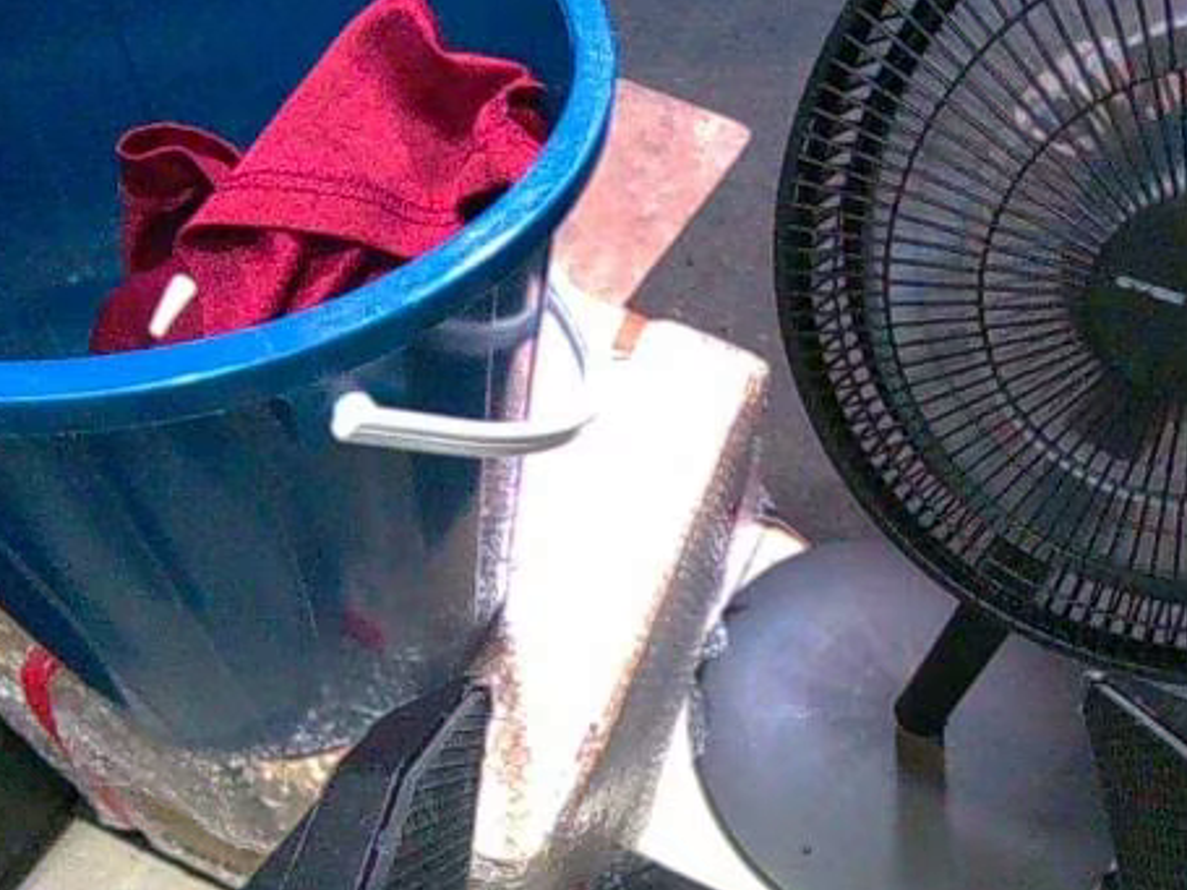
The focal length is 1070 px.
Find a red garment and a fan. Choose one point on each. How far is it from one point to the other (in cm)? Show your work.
Red garment: pixel (403, 134), depth ≈ 38.4 cm
Fan: pixel (1146, 225), depth ≈ 38.2 cm
Difference across the image ≈ 27.1 cm
Depth difference = 38.4 − 38.2 = 0.2 cm
Total distance = √(difference across the image² + depth difference²) = √(27.1² + 0.2²) = 27.1 cm
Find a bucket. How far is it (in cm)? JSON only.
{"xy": [246, 528], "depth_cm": 32.9}
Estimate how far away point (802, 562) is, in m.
0.883
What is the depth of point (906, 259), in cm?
43.8
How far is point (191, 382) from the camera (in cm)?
24.6
